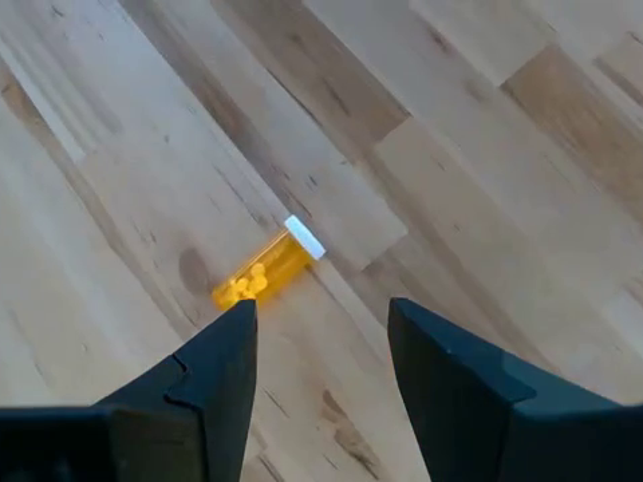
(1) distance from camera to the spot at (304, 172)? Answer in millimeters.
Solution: 249 millimeters
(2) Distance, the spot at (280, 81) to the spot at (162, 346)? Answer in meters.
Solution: 0.171 meters
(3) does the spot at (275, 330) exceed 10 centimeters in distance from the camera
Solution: yes
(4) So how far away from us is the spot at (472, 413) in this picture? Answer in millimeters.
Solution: 70 millimeters
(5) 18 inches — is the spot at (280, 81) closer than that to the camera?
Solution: yes
